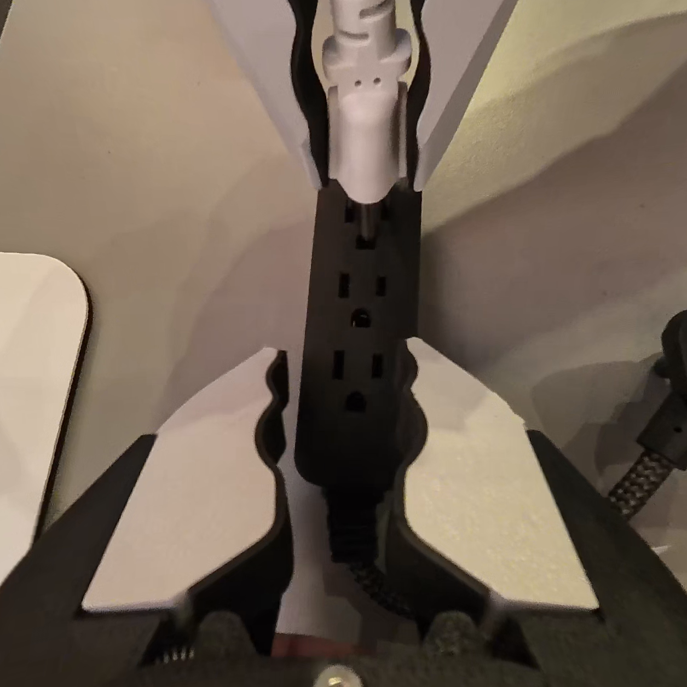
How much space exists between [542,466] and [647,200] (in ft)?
0.50

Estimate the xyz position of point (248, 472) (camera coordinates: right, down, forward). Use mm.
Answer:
(-18, 24, 80)

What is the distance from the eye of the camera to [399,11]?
0.23 m

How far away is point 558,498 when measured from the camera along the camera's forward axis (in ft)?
0.25

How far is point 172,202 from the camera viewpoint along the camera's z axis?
7.92 inches

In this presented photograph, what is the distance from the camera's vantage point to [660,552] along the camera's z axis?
141 millimetres

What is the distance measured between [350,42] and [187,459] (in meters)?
0.10

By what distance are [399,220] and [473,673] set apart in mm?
140

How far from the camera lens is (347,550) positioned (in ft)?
0.45

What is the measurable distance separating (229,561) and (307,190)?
6.53 inches

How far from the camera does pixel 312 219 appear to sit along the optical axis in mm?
193

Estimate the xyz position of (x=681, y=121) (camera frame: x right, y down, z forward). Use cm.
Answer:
(13.9, -9.0, 19.4)

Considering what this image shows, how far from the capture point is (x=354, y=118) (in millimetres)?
123

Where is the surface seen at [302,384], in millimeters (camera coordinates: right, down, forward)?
(-14, 14, 144)

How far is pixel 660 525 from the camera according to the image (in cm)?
14.4

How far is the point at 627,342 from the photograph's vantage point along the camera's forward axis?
0.17 metres

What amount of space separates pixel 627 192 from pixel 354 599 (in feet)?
0.62
